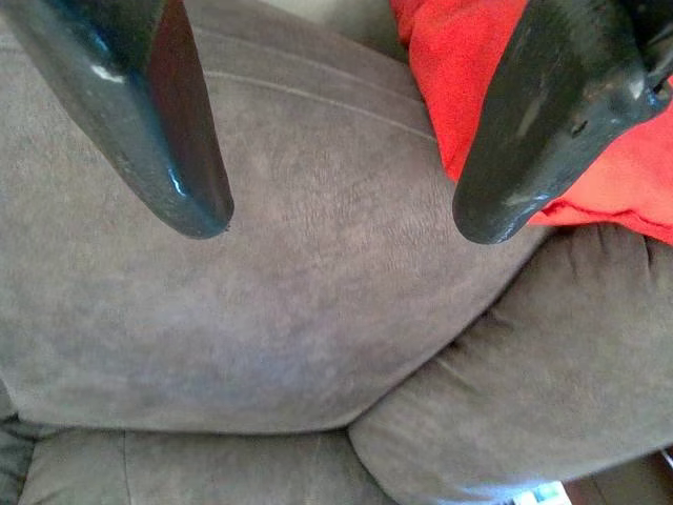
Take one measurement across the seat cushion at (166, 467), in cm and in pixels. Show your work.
True size ~ 46.1 cm
Opposite edges: (31, 467), (362, 467)
Size in pixels = 362 - 31 = 331 px
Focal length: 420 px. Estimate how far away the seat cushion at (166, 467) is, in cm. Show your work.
Depth = focal length * true size / size in pixels = 420 * 46.1 / 331 = 58.5 cm
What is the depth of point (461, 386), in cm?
49.2
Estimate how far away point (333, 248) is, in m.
0.348
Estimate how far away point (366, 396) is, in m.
0.576
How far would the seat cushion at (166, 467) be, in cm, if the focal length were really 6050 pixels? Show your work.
Depth = focal length * true size / size in pixels = 6050 * 46.1 / 331 = 842.6 cm
